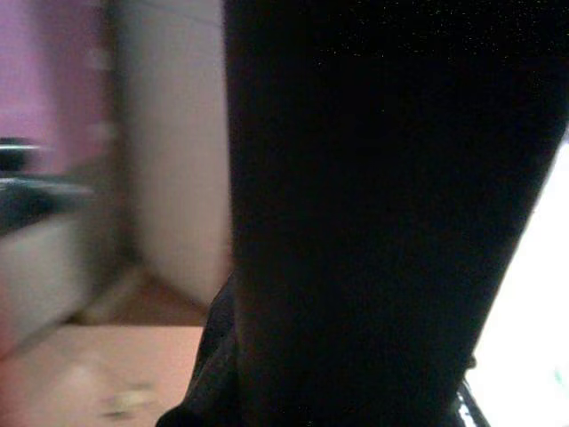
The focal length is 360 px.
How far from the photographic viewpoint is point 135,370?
0.866 metres

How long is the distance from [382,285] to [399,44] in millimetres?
39

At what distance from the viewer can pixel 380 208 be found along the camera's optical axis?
0.061 metres

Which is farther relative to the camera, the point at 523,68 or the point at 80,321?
the point at 80,321

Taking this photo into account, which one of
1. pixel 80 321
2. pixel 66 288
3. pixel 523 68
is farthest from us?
pixel 80 321

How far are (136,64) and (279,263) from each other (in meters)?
0.882

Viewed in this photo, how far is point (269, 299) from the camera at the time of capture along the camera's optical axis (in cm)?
6.8

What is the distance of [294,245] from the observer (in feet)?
0.209

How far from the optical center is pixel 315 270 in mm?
65

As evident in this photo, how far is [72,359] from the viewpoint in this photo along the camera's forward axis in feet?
2.833

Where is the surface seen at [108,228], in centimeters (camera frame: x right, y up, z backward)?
(-40.9, -4.6, -84.4)

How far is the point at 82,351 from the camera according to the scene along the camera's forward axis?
34.61 inches

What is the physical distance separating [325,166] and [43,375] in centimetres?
102.6

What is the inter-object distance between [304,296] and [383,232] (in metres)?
0.018

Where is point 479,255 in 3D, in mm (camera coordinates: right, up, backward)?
(33, -8, -61)

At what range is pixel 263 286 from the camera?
0.222ft

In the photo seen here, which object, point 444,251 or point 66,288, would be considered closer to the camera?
point 444,251

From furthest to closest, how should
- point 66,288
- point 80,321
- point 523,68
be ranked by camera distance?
1. point 80,321
2. point 66,288
3. point 523,68

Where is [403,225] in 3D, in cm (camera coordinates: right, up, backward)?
(2.0, -0.3, -6.1)

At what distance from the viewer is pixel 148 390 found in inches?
32.93

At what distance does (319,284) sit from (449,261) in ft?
0.074

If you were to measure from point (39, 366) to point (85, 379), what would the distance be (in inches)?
4.45
